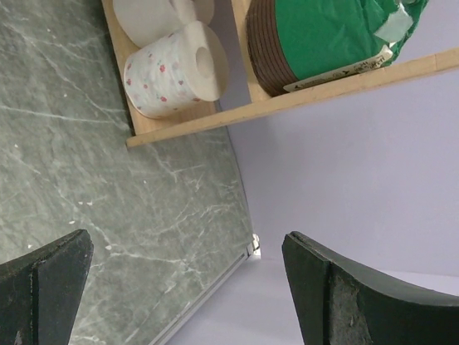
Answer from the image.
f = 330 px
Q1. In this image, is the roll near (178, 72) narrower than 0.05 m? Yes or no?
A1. no

